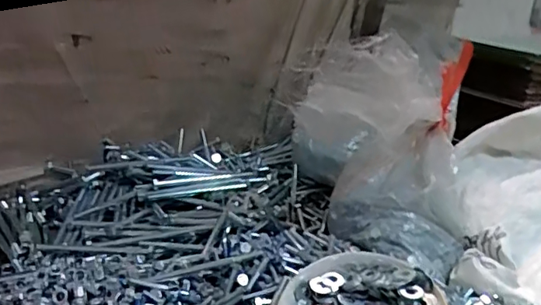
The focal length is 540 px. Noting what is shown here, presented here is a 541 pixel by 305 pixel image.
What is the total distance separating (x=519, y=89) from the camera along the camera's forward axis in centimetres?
127.3

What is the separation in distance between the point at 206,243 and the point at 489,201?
1.207 ft

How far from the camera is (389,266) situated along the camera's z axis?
1.573 ft

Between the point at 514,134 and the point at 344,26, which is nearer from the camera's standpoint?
the point at 514,134

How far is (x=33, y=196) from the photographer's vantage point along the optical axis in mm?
827

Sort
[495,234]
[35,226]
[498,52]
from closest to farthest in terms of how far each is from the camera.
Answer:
[495,234], [35,226], [498,52]

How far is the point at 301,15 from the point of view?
3.839 ft

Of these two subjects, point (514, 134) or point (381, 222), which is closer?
point (381, 222)

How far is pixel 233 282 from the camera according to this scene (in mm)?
569

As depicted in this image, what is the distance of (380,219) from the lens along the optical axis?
0.647 metres

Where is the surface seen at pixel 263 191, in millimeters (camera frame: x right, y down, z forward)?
(-10, 61, 829)

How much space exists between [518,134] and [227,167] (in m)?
0.455

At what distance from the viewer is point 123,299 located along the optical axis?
0.560 metres

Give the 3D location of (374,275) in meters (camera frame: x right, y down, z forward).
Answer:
(0.092, 0.109, 0.476)

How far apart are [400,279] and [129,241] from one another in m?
0.383

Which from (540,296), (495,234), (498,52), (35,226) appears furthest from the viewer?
(498,52)

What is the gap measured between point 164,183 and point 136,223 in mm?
70

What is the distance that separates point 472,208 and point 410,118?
6.05 inches

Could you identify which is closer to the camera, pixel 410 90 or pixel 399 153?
pixel 410 90

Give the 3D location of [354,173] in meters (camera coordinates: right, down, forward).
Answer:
(0.125, 0.032, 0.793)

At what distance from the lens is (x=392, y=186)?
2.296ft

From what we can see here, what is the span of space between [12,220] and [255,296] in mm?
403

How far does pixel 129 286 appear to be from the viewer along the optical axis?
57.4 cm
